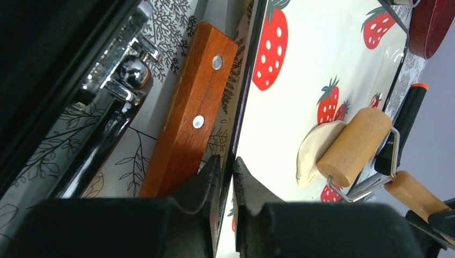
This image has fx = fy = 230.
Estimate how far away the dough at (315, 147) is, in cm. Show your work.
Real size ≈ 7.5 cm
Opposite edges: (296, 180), (330, 122)
Size in the image = √((330 − 296)² + (180 − 122)²) = 67 px
Distance from the camera = focal length × real size ÷ size in the image = 230 × 7.5 ÷ 67 = 25.7 cm
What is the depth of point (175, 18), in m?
0.104
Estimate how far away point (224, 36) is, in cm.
11.0
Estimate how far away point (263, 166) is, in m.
0.199
